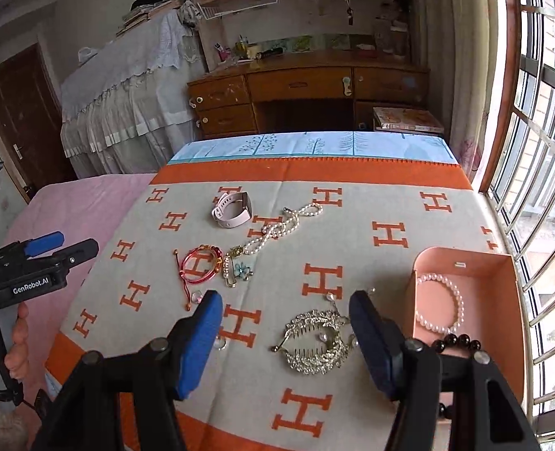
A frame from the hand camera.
Is the distance from the camera to the spot at (378, 370) smaller than the distance from the camera to the silver hair comb at pixel (317, 342)? Reply YES or NO.
YES

Is the spot at (195, 170) less than 90 centimeters out from the lens? Reply YES or NO.
YES

Give me the range from the camera to the spot at (273, 197). (in cm) A rough figure will do.
Close to 41 centimeters.

Give the depth of the spot at (80, 138) relative to the camera. (in cm) A rough figure will do.
The spot at (80, 138) sits about 147 centimeters away.

What's the z-distance of the spot at (301, 278) from the camera? (in cm) A rough figure will do.
Depth: 29 centimeters.

Could you estimate how far the spot at (145, 145) is from the camera? (in cm) A rough figure will do.
136 centimeters or so.

